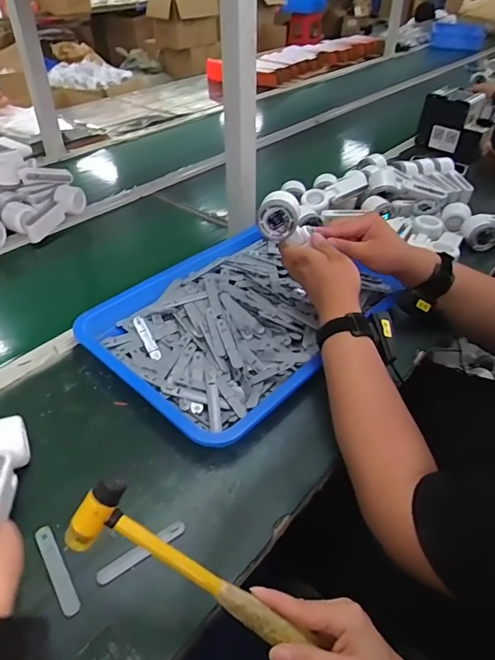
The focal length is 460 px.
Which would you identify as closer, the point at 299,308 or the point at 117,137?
the point at 299,308

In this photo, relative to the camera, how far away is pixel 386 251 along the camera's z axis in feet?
2.309

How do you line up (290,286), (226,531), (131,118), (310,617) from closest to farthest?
1. (310,617)
2. (226,531)
3. (290,286)
4. (131,118)

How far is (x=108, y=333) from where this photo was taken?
0.729 metres

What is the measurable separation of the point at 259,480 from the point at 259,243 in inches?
19.45

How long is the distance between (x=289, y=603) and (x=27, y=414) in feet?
1.349

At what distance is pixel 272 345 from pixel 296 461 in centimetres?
17.5

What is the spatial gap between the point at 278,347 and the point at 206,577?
351 millimetres

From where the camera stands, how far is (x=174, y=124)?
167.1 cm

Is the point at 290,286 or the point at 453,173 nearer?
the point at 290,286

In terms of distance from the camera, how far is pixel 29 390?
64.0 cm

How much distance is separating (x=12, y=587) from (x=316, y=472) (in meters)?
0.332

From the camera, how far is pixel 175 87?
203.1 cm

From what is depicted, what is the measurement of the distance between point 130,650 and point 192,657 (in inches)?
20.31

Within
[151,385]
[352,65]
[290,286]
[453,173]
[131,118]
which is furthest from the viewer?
[352,65]

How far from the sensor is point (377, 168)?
44.22 inches

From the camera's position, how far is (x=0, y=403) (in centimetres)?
62.4

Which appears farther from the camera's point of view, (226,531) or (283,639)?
(226,531)

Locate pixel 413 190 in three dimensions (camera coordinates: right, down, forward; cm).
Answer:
(36.2, -30.3, 101.0)

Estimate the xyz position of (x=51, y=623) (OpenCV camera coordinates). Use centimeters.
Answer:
(-17.9, 26.8, 42.4)

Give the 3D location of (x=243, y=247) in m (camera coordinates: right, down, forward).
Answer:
(-0.008, -0.152, 0.852)

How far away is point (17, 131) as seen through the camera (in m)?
1.386

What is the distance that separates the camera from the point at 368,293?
2.578ft
